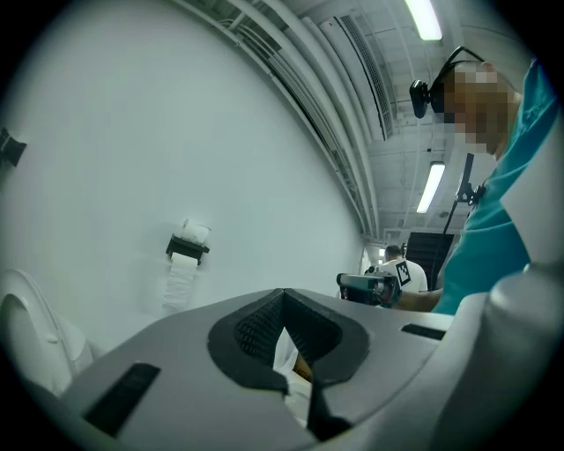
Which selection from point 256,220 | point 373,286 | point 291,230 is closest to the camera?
point 373,286

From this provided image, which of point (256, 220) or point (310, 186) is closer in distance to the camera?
point (256, 220)

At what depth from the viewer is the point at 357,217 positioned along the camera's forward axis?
307.6cm

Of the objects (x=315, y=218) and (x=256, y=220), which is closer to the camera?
(x=256, y=220)

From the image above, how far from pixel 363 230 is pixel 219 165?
3668mm

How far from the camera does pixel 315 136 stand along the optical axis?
1.26 metres

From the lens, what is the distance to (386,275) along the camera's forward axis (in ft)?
0.81

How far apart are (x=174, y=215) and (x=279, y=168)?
30.97 inches

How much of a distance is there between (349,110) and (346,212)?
174.8 cm

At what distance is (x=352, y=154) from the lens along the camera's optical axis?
4.402ft

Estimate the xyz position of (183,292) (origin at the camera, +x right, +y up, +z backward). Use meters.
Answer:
(-0.430, -0.295, -0.461)

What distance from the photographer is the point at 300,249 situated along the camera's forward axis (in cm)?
123.7

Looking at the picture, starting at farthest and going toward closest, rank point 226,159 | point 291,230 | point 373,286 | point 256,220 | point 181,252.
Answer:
point 291,230 > point 256,220 > point 226,159 > point 181,252 > point 373,286

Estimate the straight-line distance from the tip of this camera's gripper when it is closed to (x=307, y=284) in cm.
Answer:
143.0

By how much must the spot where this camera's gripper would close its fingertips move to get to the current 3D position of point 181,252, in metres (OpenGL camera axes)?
(-0.484, -0.080, -0.422)

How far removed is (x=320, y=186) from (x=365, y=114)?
92.7cm

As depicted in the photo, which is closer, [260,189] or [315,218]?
[260,189]

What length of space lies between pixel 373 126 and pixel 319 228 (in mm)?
1295

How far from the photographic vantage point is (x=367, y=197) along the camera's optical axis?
211.8 cm

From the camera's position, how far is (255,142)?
0.81m

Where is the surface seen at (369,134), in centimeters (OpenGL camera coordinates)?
(94.2, 97.9, -112.9)

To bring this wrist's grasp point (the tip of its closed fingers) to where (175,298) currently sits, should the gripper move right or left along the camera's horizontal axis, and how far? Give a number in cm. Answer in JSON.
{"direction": "left", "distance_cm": 47.4}

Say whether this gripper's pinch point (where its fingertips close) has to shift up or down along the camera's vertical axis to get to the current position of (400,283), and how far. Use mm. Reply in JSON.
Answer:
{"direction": "down", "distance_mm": 80}

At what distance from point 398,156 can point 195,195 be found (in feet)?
7.85

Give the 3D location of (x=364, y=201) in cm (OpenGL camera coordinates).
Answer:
(141.8, 40.0, -208.7)

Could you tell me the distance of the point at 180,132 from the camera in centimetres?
47.5

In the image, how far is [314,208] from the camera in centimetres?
141.1
